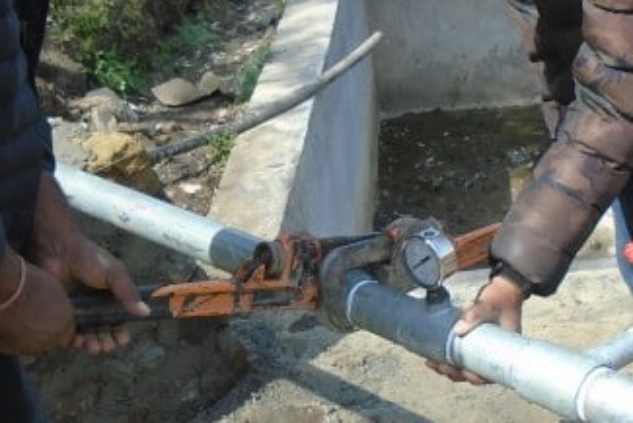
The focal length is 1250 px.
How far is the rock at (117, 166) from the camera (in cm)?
330.1
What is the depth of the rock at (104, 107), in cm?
484.4
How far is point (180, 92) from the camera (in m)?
5.297
